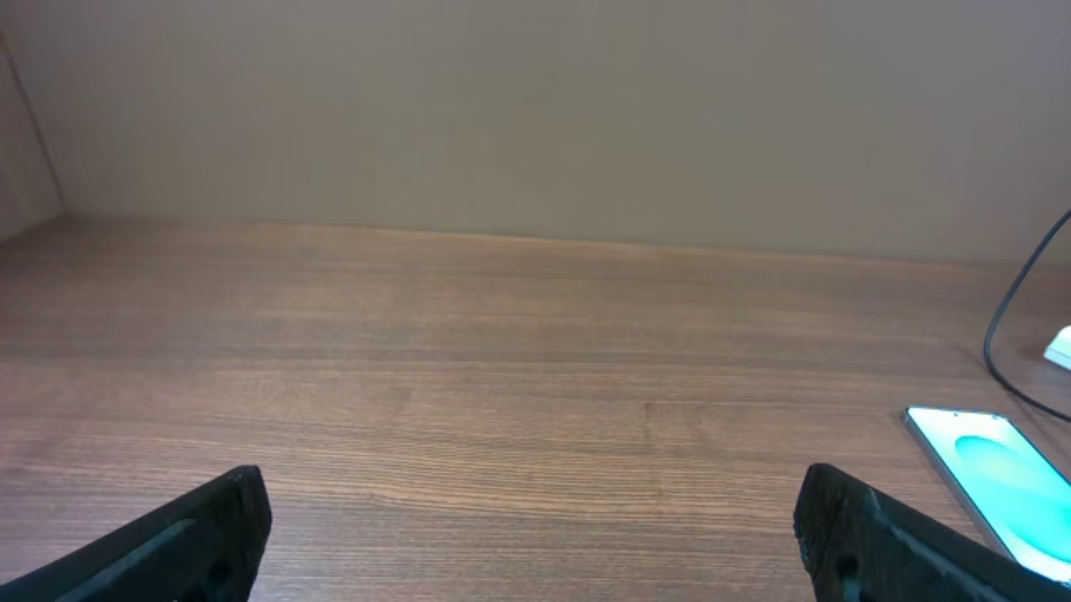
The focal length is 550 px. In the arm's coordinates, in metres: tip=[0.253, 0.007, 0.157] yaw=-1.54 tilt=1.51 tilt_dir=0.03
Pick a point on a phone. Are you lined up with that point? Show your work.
Phone: pixel (1013, 492)
Where the gripper would land if lowered vertically: below the picture
Gap right in the picture ≈ 0.297 m
Gap up in the picture ≈ 0.160 m
Picture right, in the arm's axes = (cos(yaw), sin(yaw)) = (cos(-1.54), sin(-1.54)) = (0.031, -1.000)
Picture up, in the arm's axes = (-sin(yaw), cos(yaw)) = (1.000, 0.031)
Move = gap right × picture right + gap up × picture up = 0.297 × (0.031, -1.000) + 0.160 × (1.000, 0.031) = (0.169, -0.292) m
Target = tip + move = (0.253, 0.007) + (0.169, -0.292) = (0.422, -0.285) m
Distance to move = √(0.169² + (-0.292)²) = 0.337 m
Lined up (within 0.02 m)? 0.337 ≥ 0.02, so no
